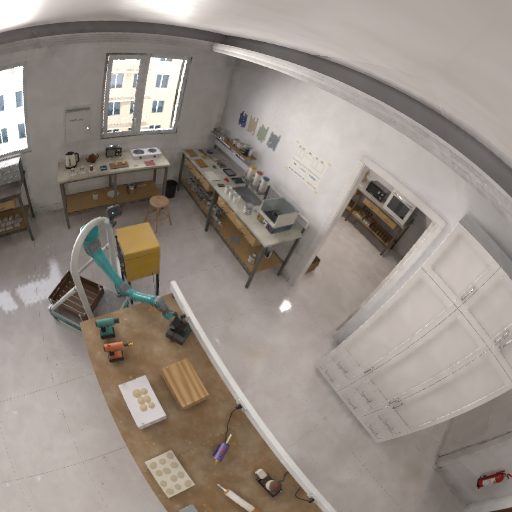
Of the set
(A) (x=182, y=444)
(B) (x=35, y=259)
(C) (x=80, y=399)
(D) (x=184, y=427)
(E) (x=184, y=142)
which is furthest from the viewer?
(E) (x=184, y=142)

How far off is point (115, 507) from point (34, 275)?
9.434 feet

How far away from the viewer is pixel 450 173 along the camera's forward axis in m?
1.758

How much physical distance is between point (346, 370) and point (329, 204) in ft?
6.240

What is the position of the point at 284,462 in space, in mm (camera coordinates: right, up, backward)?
(182, -1319, -1288)

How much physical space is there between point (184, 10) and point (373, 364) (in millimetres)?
3113

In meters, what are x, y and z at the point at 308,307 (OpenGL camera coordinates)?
(0.754, -0.740, -3.634)

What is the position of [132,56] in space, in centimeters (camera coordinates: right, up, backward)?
(-168.5, 272.2, -252.6)

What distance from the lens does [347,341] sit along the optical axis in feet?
7.970

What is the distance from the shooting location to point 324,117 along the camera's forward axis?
2633mm

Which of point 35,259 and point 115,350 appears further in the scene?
point 35,259

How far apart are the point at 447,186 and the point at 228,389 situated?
247.7 cm

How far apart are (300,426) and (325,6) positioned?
3.159 meters

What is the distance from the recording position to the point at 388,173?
224.2cm

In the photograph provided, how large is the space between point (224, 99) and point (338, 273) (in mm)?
3631

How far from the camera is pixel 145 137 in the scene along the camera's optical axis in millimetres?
3620

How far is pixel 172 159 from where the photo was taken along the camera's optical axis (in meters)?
4.248

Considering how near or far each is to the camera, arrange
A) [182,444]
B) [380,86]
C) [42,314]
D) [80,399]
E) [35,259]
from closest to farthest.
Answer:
[182,444]
[380,86]
[80,399]
[42,314]
[35,259]

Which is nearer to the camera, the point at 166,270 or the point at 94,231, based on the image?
the point at 94,231

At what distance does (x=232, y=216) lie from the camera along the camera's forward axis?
335.6 centimetres

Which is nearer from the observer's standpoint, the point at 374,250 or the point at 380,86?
the point at 380,86

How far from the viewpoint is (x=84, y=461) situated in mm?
1473

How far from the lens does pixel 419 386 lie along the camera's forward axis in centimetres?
182.0
